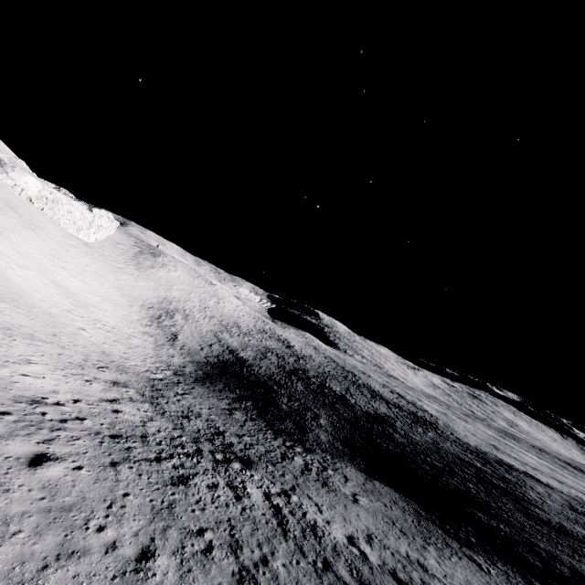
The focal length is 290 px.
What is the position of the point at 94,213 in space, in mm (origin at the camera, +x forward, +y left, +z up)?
(63938, 43258, 17283)

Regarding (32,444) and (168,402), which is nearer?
(32,444)

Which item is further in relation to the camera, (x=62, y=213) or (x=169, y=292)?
(x=169, y=292)

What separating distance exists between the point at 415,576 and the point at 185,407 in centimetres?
2373

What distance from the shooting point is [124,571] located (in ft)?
25.6

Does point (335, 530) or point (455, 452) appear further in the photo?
point (455, 452)

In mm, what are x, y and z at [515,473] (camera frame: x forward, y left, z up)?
(49906, -37976, -30802)

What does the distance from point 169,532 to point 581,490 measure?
310 ft

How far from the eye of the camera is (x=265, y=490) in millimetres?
18109

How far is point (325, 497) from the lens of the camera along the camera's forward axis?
2105 cm

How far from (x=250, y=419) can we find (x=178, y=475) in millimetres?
22143

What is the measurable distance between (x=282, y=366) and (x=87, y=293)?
42.0 meters

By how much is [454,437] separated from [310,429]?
41.3m

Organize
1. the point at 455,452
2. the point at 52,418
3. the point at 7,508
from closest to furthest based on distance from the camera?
the point at 7,508 → the point at 52,418 → the point at 455,452

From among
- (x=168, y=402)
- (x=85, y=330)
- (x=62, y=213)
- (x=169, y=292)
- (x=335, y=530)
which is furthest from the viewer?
(x=169, y=292)

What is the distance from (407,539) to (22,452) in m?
21.6

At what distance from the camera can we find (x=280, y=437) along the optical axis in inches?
1309

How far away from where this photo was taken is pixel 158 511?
1112 centimetres

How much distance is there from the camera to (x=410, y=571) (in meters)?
15.0

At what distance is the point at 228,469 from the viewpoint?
19094 millimetres

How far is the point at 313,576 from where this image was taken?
37.3 feet

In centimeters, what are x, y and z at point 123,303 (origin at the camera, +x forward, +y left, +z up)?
(5753, 3317, -225)

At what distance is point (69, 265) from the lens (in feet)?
163
